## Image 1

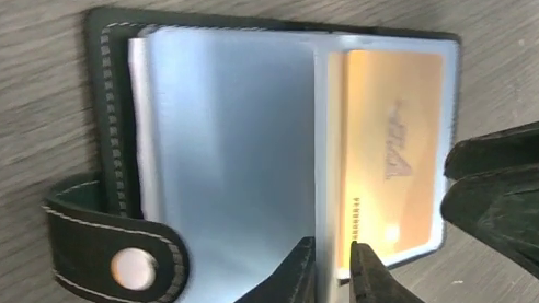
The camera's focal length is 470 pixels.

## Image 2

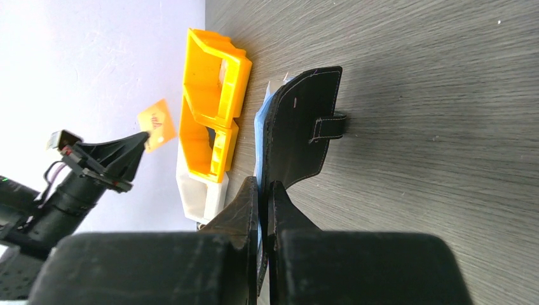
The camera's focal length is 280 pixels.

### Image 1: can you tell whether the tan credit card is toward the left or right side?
right

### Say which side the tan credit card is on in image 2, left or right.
left

